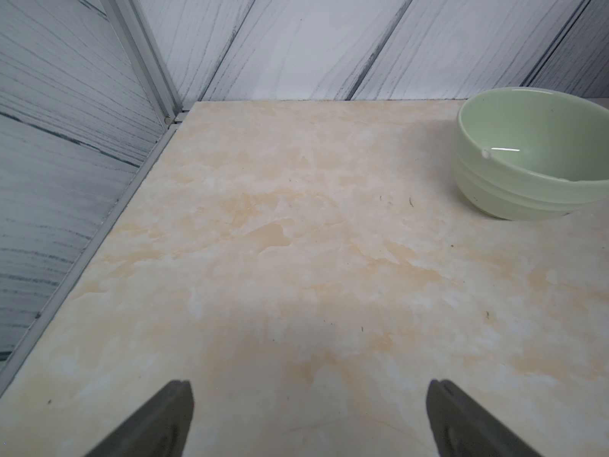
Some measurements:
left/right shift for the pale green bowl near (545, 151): Right: 21 centimeters
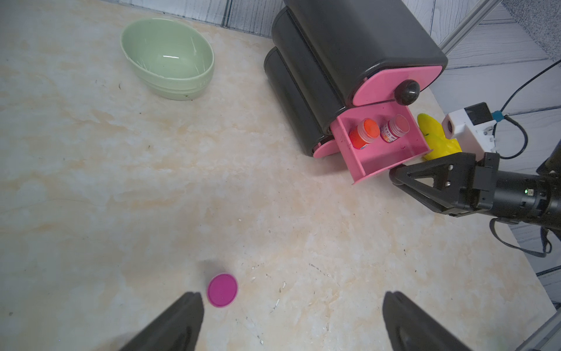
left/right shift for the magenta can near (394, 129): Right: 17 centimeters
